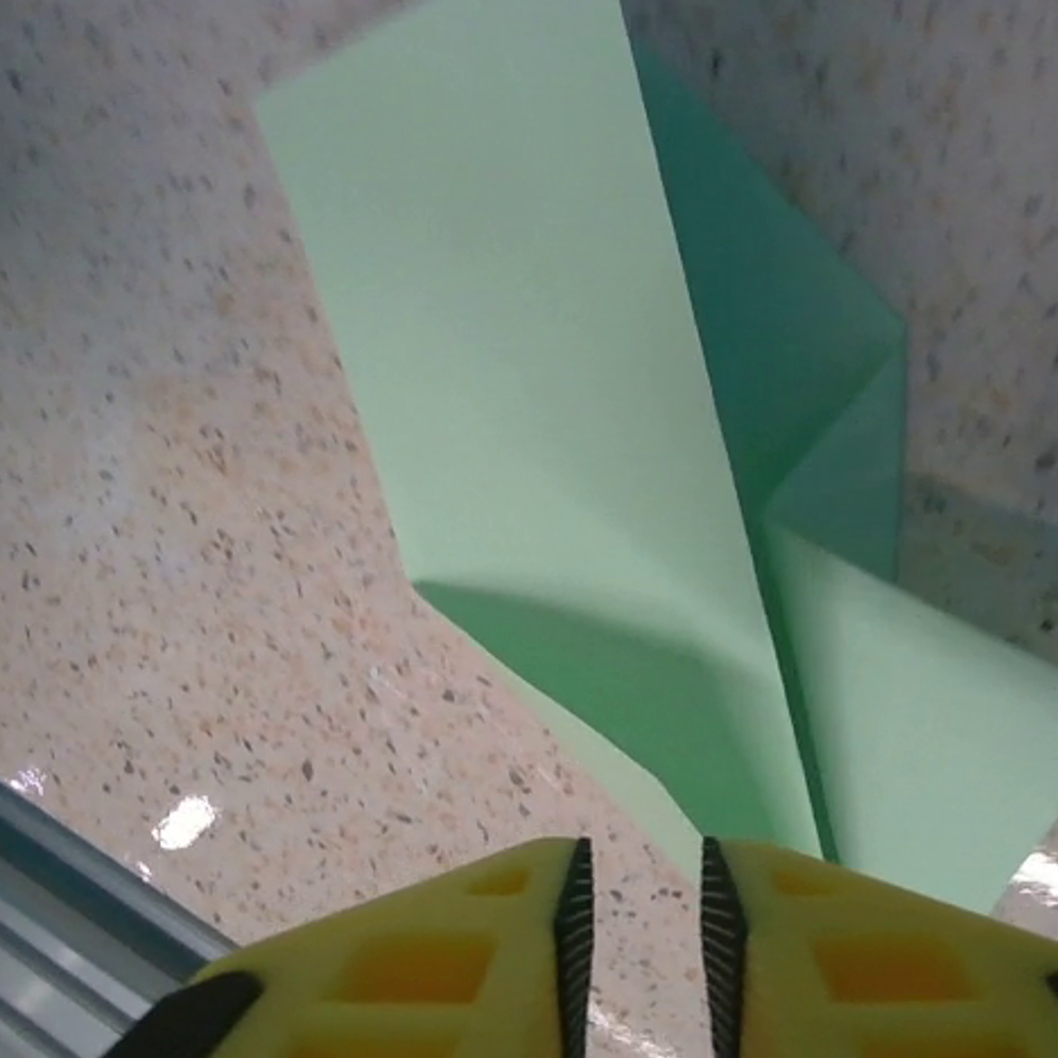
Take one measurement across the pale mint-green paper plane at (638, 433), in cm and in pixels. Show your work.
True span ≈ 18.1 cm
Edges: (314, 69), (1019, 861)
Apparent span = √((1019 - 314)² + (861 - 69)²) = 1060 px
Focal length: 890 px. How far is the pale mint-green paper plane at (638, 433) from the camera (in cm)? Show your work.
Depth = focal length · true span / apparent span = 890 · 18.1 / 1060 = 15.2 cm
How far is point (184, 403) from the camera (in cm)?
20.6
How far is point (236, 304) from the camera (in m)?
0.195
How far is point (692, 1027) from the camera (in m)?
0.190
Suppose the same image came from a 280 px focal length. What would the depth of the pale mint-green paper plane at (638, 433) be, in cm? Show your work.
Depth = focal length · true span / apparent span = 280 · 18.1 / 1060 = 4.8 cm
